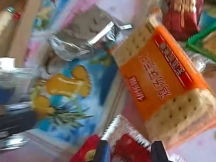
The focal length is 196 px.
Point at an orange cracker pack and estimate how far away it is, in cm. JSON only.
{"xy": [170, 83], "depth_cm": 14.2}
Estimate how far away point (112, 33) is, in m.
0.22
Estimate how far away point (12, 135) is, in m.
0.13
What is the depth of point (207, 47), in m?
0.16
